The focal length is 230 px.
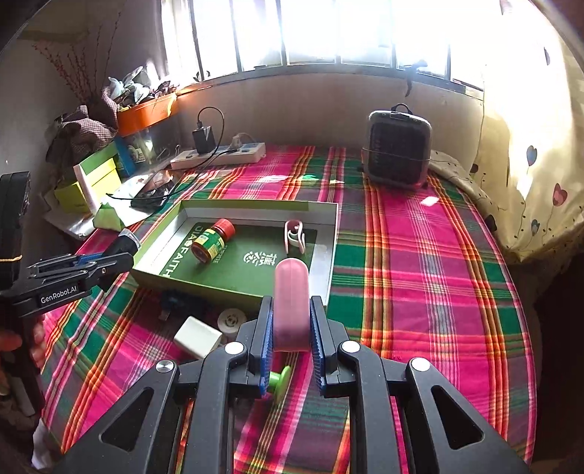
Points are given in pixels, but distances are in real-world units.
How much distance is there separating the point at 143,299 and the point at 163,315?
0.057m

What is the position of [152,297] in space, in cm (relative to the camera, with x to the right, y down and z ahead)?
(-16.9, 7.2, 23.4)

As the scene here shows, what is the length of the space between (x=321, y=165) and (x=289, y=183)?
101 millimetres

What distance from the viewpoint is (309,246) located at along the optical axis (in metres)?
0.277

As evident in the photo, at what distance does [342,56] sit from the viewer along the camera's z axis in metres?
0.429

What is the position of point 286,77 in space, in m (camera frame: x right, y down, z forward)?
(-0.013, -0.417, 0.494)

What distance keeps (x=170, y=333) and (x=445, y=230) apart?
38.0cm

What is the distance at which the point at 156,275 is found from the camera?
212 mm

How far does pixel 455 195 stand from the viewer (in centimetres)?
35.7

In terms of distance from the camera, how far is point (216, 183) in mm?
436

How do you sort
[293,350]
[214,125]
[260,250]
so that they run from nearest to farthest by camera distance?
[293,350], [260,250], [214,125]

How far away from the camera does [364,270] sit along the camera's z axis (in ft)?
0.806

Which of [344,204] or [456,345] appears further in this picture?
[344,204]

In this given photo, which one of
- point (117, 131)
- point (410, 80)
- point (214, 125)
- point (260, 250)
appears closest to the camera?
point (260, 250)

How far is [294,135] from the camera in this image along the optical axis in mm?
585

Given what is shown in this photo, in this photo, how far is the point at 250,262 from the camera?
26.5cm

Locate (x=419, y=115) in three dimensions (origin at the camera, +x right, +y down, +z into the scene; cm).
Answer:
(31.1, -30.0, 44.0)

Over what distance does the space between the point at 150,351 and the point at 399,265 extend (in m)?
0.291

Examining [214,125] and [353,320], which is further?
[214,125]

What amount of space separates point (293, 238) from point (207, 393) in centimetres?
22.5

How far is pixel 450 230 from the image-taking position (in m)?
0.283

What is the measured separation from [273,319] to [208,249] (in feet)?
0.581

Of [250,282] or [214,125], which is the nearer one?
[250,282]
